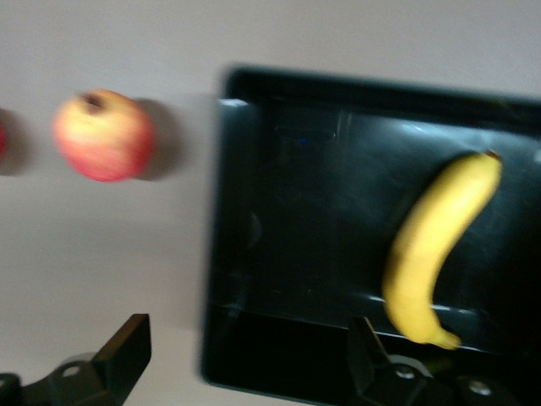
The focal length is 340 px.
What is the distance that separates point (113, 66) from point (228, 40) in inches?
4.48

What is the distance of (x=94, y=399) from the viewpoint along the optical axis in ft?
0.276

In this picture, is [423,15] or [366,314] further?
[366,314]

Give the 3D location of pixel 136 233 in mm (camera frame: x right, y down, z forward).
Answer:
(-142, 32, 357)

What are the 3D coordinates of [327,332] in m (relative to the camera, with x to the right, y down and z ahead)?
(0.058, 0.133, 0.347)

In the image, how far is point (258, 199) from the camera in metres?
0.332

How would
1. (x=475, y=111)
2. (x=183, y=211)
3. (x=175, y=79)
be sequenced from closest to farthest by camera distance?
(x=475, y=111), (x=175, y=79), (x=183, y=211)

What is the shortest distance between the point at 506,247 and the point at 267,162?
238 millimetres

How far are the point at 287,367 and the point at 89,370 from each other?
221 mm

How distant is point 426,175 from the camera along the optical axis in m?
0.309

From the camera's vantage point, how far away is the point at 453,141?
30.0 cm

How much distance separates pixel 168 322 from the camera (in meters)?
0.378

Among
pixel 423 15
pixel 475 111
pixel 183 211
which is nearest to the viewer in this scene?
pixel 475 111

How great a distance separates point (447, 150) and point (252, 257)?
0.210 m

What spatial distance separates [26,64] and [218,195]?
0.835ft

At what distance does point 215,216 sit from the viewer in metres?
0.246

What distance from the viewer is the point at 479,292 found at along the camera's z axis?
32.7cm

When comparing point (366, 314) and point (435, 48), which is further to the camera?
point (366, 314)

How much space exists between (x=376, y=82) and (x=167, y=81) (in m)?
0.199

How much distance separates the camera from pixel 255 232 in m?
0.340

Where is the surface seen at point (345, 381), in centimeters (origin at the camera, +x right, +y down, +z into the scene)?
(6.4, 15.2, 28.5)

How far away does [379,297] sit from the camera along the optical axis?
1.118ft

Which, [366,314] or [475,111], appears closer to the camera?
[475,111]
